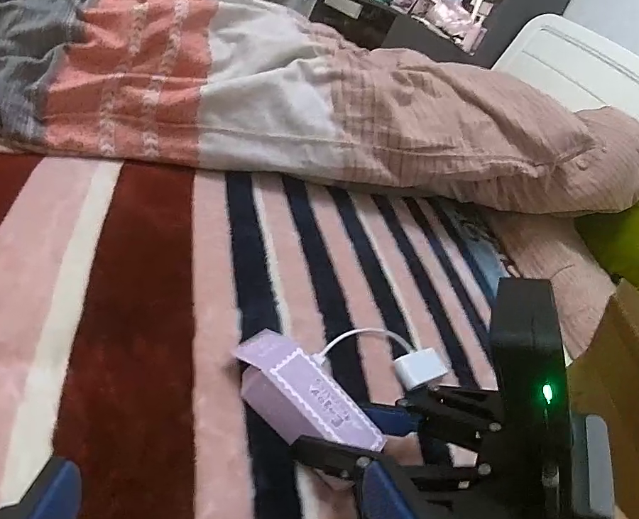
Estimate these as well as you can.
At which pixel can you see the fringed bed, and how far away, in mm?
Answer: not visible
